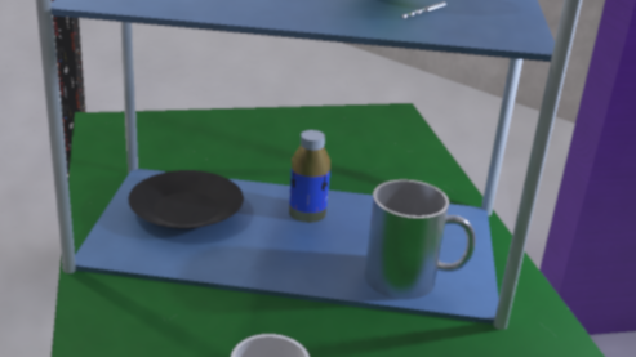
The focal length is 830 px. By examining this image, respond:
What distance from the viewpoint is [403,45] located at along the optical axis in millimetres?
797

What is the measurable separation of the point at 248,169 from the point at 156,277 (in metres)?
0.302

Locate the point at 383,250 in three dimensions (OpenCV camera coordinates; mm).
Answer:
(73, 81, 935)

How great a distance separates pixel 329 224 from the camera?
3.564ft

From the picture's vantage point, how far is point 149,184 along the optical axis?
1.113 metres

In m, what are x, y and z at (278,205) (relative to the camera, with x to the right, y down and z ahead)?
(-0.054, 0.037, 1.121)

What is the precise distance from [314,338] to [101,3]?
41.7 centimetres

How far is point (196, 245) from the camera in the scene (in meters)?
1.022

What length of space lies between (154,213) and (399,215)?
1.130 ft

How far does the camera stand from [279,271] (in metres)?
0.986

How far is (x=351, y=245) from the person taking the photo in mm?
1047

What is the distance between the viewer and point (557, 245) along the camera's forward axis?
2.161 m

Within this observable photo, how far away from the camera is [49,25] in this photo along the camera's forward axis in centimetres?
82.2

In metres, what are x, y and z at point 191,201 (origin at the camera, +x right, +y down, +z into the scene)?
(-0.170, 0.031, 1.106)

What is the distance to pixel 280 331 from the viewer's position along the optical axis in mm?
899
